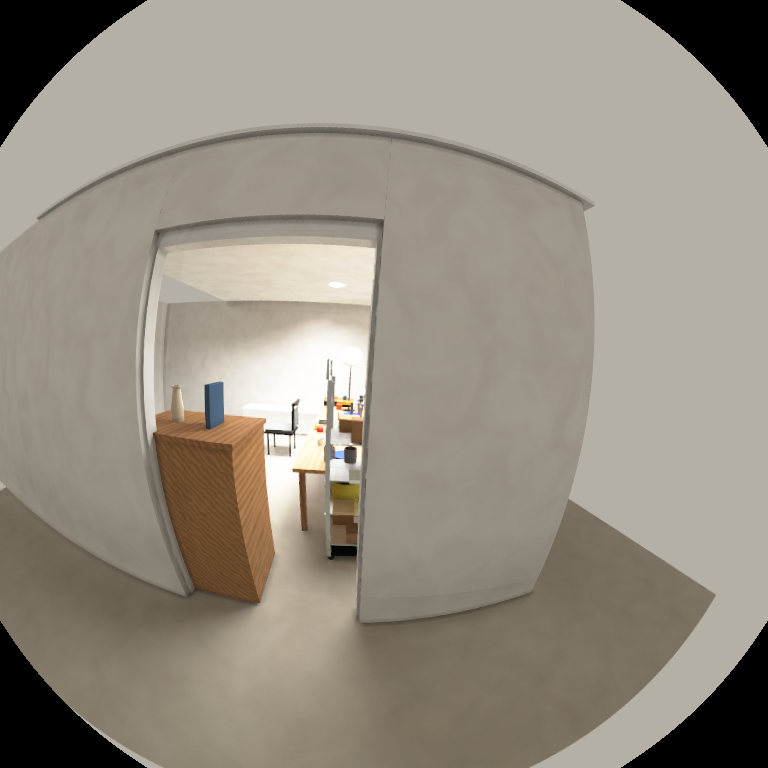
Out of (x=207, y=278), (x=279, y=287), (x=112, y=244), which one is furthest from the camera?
(x=279, y=287)

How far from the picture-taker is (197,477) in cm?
124.9

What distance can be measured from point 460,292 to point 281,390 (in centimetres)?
578.0

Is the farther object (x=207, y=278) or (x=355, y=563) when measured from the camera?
(x=207, y=278)

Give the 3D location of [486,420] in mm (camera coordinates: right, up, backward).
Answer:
(520, -185, -1306)

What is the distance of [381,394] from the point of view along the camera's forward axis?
1.22 metres

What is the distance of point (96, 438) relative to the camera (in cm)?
100.7

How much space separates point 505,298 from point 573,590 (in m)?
2.42

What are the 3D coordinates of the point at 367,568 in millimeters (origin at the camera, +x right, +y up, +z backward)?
(-95, -1058, -1310)

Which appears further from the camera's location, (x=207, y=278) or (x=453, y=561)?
(x=207, y=278)

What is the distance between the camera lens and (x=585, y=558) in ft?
5.91

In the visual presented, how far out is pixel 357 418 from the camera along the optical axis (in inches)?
80.52

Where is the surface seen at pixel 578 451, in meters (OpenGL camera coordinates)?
(1.279, -0.444, -1.433)

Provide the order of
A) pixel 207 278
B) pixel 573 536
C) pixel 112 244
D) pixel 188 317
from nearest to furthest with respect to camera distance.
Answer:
pixel 112 244
pixel 573 536
pixel 207 278
pixel 188 317

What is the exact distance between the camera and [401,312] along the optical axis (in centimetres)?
119.7

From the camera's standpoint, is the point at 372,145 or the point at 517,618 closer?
the point at 372,145

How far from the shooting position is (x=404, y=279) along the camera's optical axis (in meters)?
1.18

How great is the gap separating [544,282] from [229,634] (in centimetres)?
292.2

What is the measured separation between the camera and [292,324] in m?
6.11

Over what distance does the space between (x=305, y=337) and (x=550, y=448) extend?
577.4 centimetres

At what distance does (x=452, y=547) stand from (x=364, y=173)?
2117mm

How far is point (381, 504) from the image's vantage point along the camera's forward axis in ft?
4.19

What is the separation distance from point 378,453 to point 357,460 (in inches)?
49.96
